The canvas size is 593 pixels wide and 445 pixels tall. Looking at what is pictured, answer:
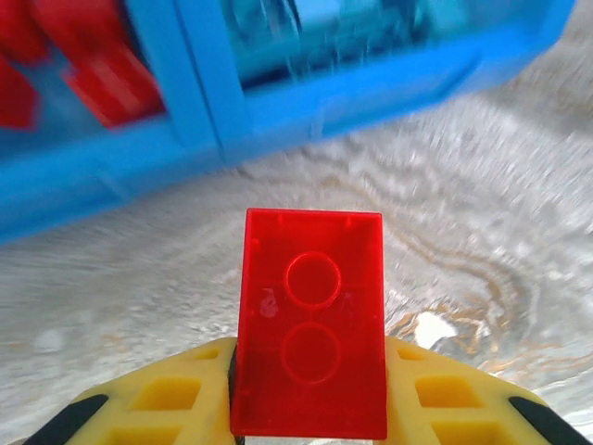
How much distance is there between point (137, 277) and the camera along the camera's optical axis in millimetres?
171

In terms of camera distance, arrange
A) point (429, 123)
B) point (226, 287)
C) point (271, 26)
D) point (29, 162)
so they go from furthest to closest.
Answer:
point (429, 123), point (226, 287), point (271, 26), point (29, 162)

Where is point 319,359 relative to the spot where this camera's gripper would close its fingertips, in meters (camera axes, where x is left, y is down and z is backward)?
(-0.002, -0.007, 0.018)

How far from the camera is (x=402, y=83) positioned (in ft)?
0.476

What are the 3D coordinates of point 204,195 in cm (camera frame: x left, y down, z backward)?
(4.8, -1.4, -18.2)

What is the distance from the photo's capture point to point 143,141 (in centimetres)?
12.5

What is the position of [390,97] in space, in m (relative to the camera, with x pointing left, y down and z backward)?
(-0.038, -0.053, -0.154)

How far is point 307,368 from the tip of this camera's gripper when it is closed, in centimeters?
2.0

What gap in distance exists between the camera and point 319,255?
0.262 feet

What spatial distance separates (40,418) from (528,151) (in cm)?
28.0

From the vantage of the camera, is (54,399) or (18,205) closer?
(18,205)

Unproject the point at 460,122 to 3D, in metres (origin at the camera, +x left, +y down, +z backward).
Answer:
(-0.091, -0.057, -0.206)

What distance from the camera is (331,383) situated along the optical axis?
74 millimetres

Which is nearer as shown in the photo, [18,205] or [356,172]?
[18,205]

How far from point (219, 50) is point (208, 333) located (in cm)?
12.2

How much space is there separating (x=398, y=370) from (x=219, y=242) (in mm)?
124

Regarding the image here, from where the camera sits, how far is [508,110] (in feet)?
0.695

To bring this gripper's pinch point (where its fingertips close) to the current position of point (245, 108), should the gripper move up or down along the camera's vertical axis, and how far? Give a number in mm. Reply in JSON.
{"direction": "up", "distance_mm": 74}

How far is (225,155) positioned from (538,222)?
174 millimetres

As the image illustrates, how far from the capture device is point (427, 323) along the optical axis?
7.19 inches

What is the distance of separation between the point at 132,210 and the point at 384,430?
0.496 ft

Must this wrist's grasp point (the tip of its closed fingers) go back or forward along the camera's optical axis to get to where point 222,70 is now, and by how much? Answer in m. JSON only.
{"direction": "forward", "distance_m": 0.017}

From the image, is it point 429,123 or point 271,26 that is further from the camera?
point 429,123

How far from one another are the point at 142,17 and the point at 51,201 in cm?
7.6

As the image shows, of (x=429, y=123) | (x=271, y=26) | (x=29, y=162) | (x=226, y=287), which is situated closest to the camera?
(x=29, y=162)

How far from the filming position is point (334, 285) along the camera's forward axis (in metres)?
0.078

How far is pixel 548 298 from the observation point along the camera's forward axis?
193mm
